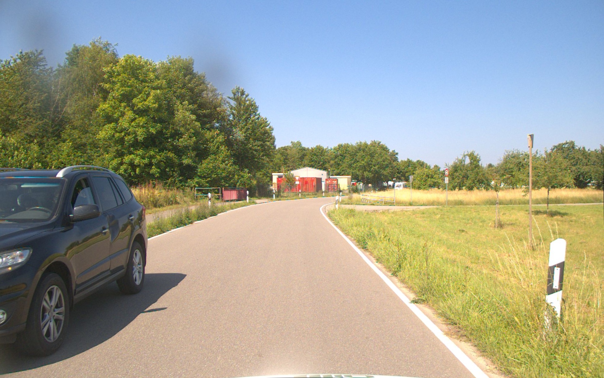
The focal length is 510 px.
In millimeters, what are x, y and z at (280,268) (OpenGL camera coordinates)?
(-503, -1467, -9494)

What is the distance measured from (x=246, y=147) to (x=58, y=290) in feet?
182

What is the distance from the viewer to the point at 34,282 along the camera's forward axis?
5.04 meters

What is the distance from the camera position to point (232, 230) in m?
17.9

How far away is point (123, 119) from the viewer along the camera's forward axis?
4358cm

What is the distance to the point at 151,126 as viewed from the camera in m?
43.9

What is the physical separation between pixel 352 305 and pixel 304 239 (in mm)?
8208

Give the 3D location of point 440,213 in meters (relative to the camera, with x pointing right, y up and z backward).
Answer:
(8.80, -1.70, -33.37)

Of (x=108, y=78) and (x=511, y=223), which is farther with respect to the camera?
(x=108, y=78)

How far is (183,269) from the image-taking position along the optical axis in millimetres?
9389

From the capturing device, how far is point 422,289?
6981mm

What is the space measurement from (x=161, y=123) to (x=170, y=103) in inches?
400

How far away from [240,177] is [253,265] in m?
47.4

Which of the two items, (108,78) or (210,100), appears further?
(210,100)

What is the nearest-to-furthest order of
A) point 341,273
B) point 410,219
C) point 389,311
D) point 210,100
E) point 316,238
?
point 389,311, point 341,273, point 316,238, point 410,219, point 210,100

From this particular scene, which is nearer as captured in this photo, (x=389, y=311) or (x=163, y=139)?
(x=389, y=311)

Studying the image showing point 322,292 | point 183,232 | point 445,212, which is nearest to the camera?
point 322,292

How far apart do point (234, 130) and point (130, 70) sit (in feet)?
51.2

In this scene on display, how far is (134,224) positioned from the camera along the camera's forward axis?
7243mm

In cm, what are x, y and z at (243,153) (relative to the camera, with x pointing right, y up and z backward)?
(-764, 368, -6079)

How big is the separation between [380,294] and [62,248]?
4231 millimetres

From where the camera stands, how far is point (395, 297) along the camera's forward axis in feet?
23.4

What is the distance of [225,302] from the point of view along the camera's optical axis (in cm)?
670
